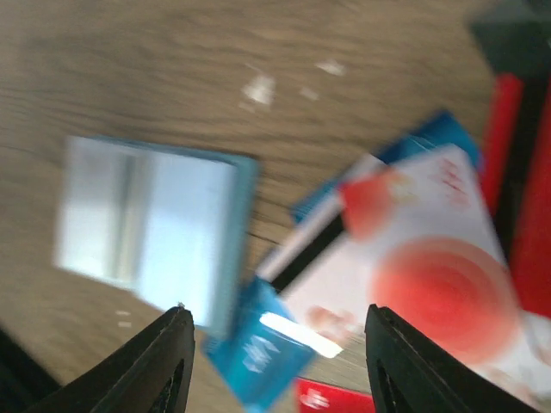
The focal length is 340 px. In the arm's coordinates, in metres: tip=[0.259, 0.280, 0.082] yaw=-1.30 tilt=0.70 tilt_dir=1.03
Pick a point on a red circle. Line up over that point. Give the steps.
Red circle: at (441, 283)
Where the gripper would land: (354, 288)
Offset right in the image ≈ 0.037 m
Offset up in the image ≈ 0.005 m
Image right, in the arm's axes = (cos(yaw), sin(yaw)) = (cos(-1.30), sin(-1.30)) = (0.267, -0.964)
Image up, in the arm's axes = (-sin(yaw), cos(yaw)) = (0.964, 0.267)
Move = offset right × image right + offset up × image up = 0.037 × (0.267, -0.964) + 0.005 × (0.964, 0.267) = (0.015, -0.034) m
New position = tip + move = (0.259, 0.280) + (0.015, -0.034) = (0.274, 0.246) m
Distance to move = √(0.015² + (-0.034)²) = 0.037 m
Lined up to begin with (within 0.02 m)? 0.037 ≥ 0.02, so no
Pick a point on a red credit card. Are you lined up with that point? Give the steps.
Red credit card: at (316, 396)
Where the gripper would land: (354, 288)
Offset right in the image ≈ -0.021 m
Offset up in the image ≈ -0.056 m
Image right, in the arm's axes = (cos(yaw), sin(yaw)) = (cos(-1.30), sin(-1.30)) = (0.267, -0.964)
Image up, in the arm's axes = (-sin(yaw), cos(yaw)) = (0.964, 0.267)
Move = offset right × image right + offset up × image up = -0.021 × (0.267, -0.964) + (-0.056) × (0.964, 0.267) = (-0.060, 0.005) m
New position = tip + move = (0.259, 0.280) + (-0.060, 0.005) = (0.199, 0.285) m
Distance to move = √((-0.060)² + 0.005²) = 0.060 m
Lined up (within 0.02 m)? 0.060 ≥ 0.02, so no
